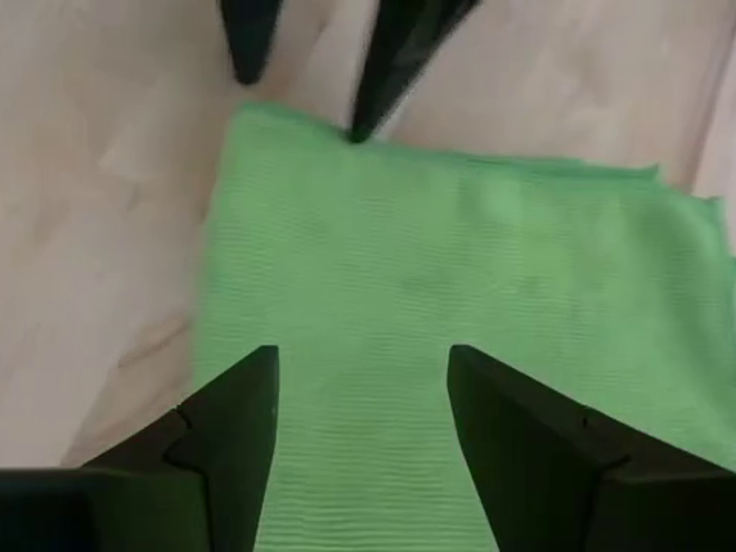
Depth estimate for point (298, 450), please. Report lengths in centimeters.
17.3 centimeters
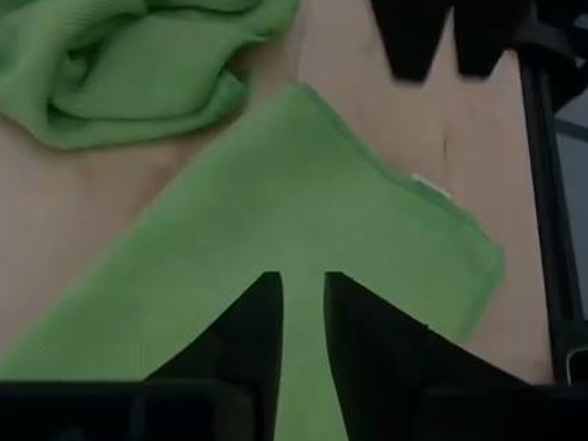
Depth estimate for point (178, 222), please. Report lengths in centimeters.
19.5 centimeters
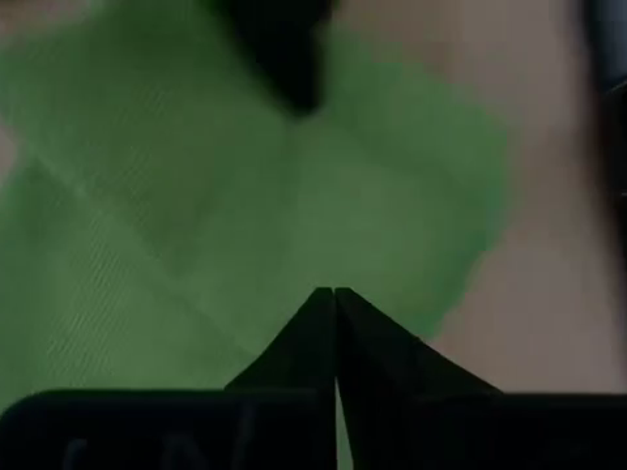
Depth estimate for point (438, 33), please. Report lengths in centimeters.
18.1 centimeters
